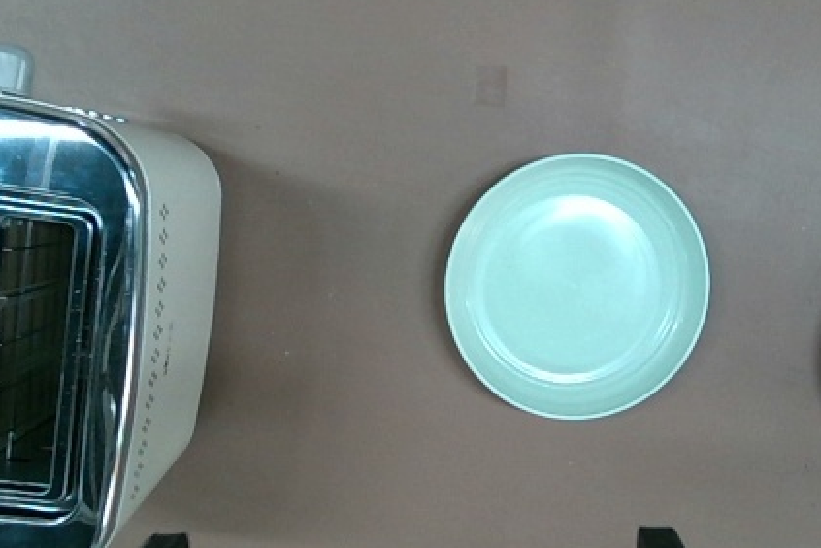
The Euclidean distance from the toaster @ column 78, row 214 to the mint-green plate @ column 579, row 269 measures thirty-four centimetres.
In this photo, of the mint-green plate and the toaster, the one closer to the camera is the toaster.
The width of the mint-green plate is twenty centimetres.
